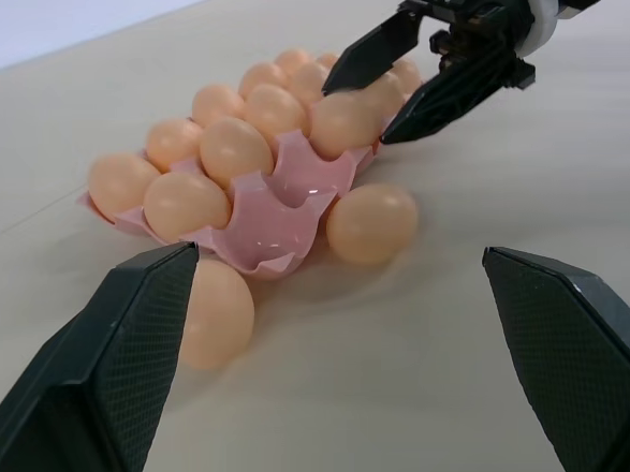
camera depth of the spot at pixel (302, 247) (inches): 7.9
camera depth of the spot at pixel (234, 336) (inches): 6.5
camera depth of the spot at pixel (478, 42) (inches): 8.8
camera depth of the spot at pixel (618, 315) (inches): 2.6
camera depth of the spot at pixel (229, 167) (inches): 8.8
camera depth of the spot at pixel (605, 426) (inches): 2.5
